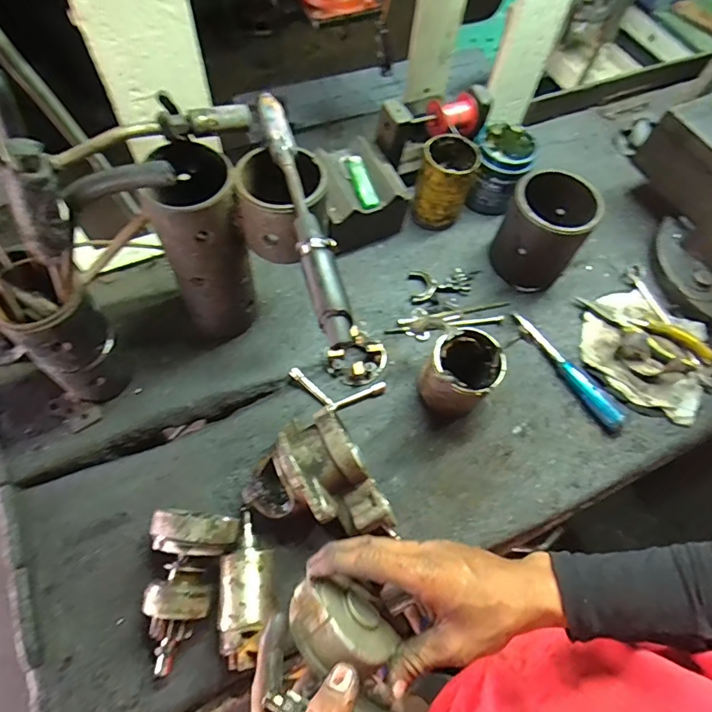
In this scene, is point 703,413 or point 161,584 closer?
point 161,584

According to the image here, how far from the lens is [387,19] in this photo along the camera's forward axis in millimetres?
1108

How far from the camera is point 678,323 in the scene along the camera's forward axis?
67.2 centimetres

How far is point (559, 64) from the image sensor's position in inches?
43.99

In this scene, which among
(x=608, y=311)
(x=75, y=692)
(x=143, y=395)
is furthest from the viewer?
(x=608, y=311)

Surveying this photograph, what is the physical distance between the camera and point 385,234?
718 mm

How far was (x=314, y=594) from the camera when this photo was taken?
1.158 ft

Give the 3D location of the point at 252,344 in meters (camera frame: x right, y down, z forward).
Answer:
(-0.136, -0.016, 0.628)

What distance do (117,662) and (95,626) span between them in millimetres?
42

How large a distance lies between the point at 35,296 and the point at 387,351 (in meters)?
0.396

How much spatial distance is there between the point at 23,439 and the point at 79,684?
26.5 centimetres

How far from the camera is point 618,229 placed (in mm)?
772

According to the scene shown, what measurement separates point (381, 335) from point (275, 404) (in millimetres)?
170

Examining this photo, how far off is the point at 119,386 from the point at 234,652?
327 millimetres

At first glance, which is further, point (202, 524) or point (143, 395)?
point (143, 395)

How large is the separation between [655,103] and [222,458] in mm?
1120

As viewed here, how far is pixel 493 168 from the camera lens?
69.4cm

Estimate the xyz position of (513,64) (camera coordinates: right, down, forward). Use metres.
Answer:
(0.305, -0.565, 0.926)

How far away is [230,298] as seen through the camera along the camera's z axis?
1.877 feet

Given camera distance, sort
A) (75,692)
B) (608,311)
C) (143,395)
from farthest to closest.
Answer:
(608,311) > (143,395) > (75,692)

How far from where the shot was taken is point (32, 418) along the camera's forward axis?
0.559m

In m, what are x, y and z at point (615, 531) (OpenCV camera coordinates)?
(0.772, 0.522, 1.419)
